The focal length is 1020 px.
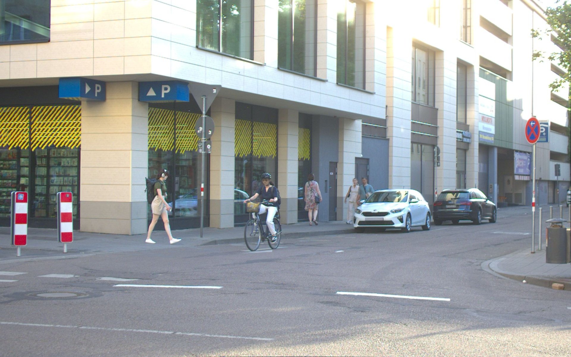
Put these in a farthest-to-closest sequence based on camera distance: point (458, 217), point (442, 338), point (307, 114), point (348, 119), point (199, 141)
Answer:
point (458, 217) → point (348, 119) → point (307, 114) → point (199, 141) → point (442, 338)

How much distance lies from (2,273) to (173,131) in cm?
1118

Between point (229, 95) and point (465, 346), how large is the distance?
1638cm

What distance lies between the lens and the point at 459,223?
40.7 meters

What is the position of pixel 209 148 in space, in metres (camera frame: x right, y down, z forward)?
(-1.85, -0.66, 25.37)

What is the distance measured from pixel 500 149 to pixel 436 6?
14.1 metres

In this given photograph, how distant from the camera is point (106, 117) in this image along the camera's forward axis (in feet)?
84.6

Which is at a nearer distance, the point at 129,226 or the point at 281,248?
the point at 281,248

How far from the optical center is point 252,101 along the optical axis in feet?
96.5

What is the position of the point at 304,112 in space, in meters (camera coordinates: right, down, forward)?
(0.67, -2.03, 33.33)

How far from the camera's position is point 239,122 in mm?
30218

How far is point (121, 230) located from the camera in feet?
83.8

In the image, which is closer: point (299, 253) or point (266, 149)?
point (299, 253)

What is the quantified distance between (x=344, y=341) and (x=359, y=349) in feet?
1.26

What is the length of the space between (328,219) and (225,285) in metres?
21.6

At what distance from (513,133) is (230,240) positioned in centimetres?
4256

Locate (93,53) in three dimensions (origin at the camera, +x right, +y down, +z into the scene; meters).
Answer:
(-4.54, -2.89, 24.33)

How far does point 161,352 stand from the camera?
30.3 feet

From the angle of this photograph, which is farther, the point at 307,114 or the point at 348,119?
the point at 348,119

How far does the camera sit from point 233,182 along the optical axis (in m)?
29.9

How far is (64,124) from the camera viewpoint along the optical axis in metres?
26.8

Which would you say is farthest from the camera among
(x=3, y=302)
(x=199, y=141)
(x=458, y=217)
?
(x=458, y=217)

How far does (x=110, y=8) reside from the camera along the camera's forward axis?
24148mm
